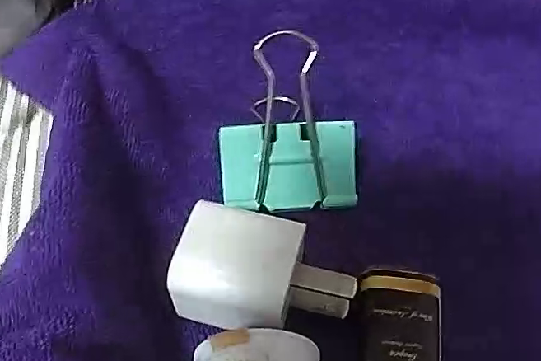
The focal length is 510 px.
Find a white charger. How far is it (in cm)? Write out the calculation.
Location: (233, 273)
Edge pixels: (174, 253), (351, 298)
Size in the image = √((351 − 174)² + (298 − 253)²) = 183 px
Physical size ≈ 4.4 cm
Distance = focal length × physical size ÷ size in the image = 510 × 4.4 ÷ 183 = 12.3 cm
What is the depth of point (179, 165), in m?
0.162
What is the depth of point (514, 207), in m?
0.158
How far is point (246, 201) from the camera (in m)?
0.151
